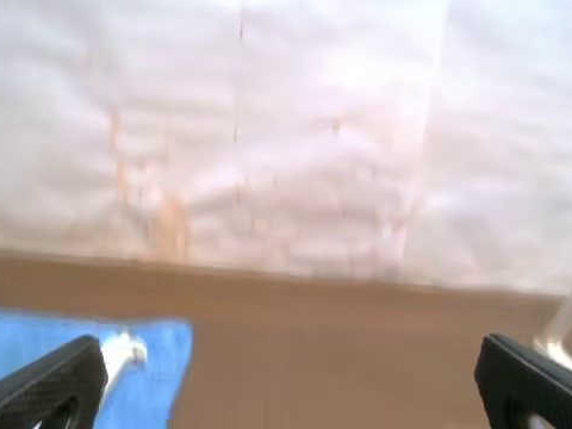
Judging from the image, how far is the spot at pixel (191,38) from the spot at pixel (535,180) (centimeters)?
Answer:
60.0
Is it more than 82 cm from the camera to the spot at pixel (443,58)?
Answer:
no
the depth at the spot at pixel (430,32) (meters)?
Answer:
0.581
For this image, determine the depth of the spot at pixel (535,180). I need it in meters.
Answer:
0.653
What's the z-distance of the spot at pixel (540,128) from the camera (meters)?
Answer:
0.632
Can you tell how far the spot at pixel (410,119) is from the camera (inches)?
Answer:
24.0
